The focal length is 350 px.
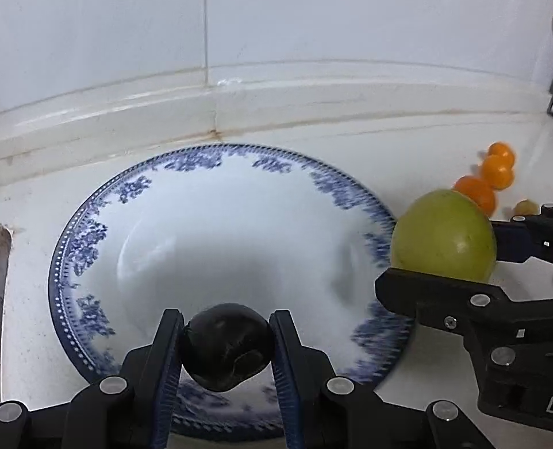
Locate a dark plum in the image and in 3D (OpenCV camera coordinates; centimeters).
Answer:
(225, 349), at (-1.4, 3.6, 9.7)

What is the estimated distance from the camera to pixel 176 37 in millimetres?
248

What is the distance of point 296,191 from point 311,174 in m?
0.020

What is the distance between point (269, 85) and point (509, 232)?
239 millimetres

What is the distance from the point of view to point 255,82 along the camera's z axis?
0.304 meters

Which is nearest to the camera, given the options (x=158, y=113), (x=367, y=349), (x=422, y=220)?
(x=422, y=220)

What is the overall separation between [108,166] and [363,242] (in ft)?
0.683

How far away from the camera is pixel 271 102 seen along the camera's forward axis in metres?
0.312

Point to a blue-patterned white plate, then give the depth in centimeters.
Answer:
(230,197), 24.4 centimeters

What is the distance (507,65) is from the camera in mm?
437

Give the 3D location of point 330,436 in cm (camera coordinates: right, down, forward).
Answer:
(1.3, 4.6, 6.7)

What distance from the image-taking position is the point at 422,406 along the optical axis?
0.500 ft

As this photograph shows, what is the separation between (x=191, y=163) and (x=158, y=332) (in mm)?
180

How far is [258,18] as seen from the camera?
0.870 feet

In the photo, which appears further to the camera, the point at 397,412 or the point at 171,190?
the point at 171,190

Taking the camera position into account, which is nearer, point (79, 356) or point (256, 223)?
point (79, 356)

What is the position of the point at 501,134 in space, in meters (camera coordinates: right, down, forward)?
(0.321, -0.125, 0.414)

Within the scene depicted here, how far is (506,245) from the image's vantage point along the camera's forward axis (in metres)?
0.140

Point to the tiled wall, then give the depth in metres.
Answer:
(288, 13), 0.271 metres

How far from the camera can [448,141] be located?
0.364 m
